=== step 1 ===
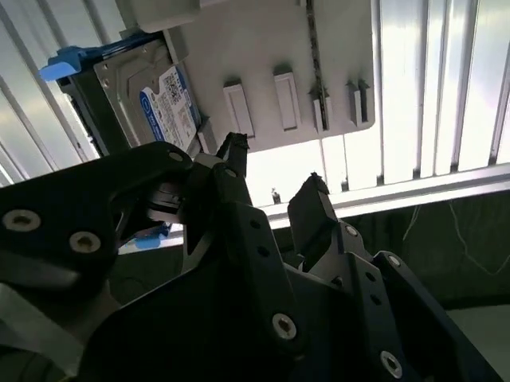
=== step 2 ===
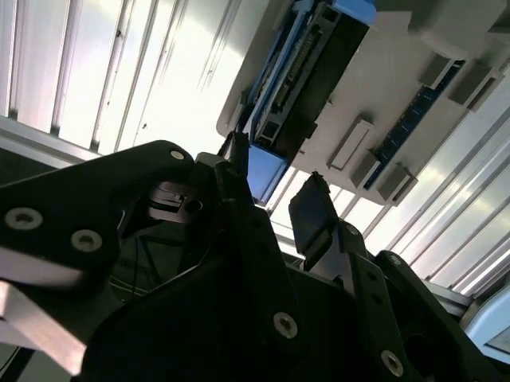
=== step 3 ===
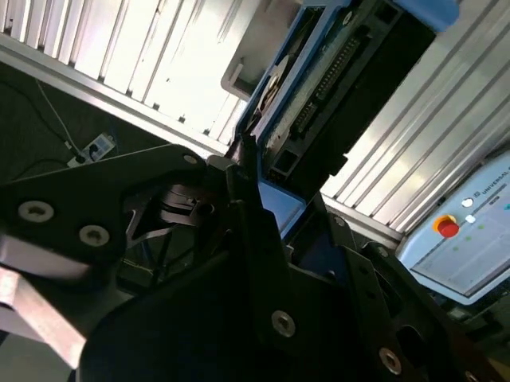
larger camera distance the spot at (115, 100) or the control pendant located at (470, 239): The control pendant located at (470, 239).
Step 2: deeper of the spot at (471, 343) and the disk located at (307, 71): The disk located at (307, 71).
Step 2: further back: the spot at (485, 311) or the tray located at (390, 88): The spot at (485, 311).
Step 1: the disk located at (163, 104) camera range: 8.8 inches.
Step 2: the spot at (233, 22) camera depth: 10.5 inches.
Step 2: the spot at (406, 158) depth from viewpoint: 12.7 inches.
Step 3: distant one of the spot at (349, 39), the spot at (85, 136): The spot at (85, 136).
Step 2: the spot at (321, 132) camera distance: 12.1 inches.
